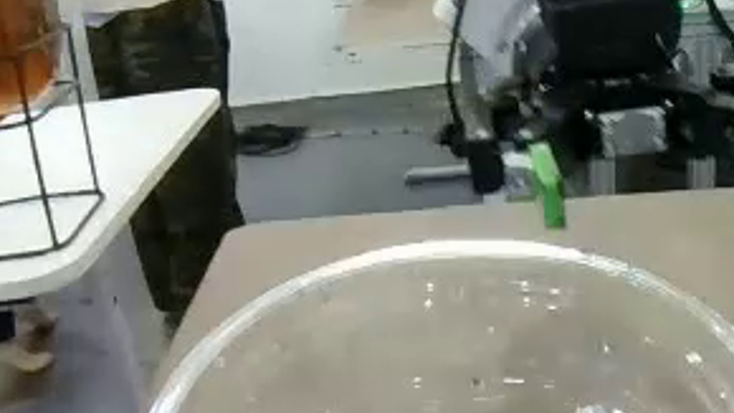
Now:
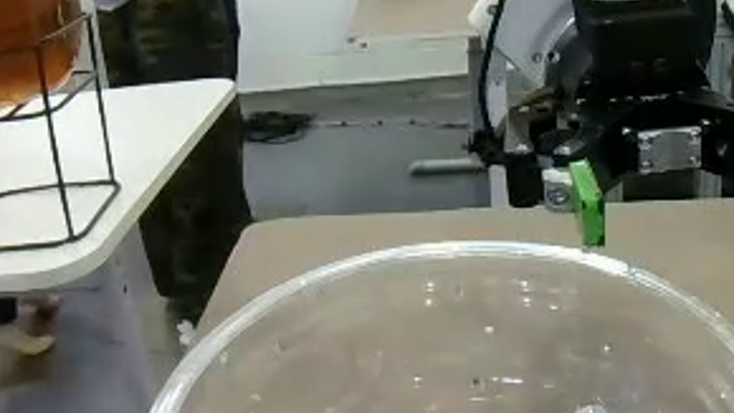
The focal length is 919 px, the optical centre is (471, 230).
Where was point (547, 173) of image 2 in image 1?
[508, 158]
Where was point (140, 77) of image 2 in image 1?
[129, 90]
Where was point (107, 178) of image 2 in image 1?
[91, 188]
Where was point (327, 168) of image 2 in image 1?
[321, 179]
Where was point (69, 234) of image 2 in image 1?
[53, 243]
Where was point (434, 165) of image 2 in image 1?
[429, 173]
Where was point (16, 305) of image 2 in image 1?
[14, 322]
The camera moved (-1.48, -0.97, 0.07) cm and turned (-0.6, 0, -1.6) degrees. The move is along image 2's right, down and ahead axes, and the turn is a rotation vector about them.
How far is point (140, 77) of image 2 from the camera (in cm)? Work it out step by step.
In image 1: (129, 90)
Lens distortion: too large to triangulate
Estimated depth ≈ 195.7 cm
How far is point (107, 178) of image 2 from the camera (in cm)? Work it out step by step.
In image 1: (91, 188)
Lens distortion: too large to triangulate
Estimated depth ≈ 81.6 cm
